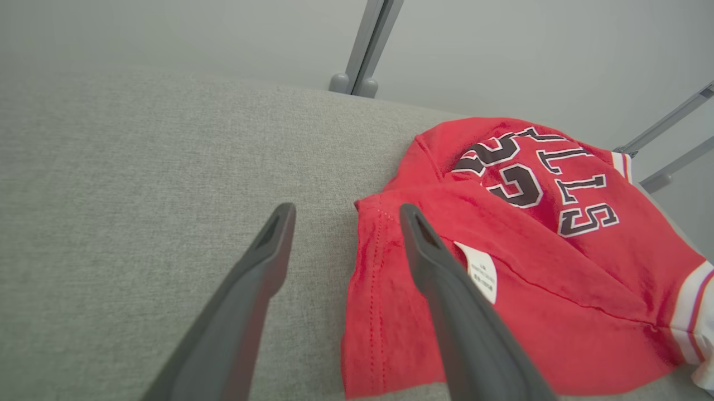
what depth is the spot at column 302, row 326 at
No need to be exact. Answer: 6 in
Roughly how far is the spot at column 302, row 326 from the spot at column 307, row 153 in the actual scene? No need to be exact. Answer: 5 in
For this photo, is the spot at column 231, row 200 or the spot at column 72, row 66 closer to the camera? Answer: the spot at column 231, row 200
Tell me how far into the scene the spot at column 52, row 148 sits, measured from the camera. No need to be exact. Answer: 6 in
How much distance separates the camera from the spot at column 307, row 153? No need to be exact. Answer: 9 in
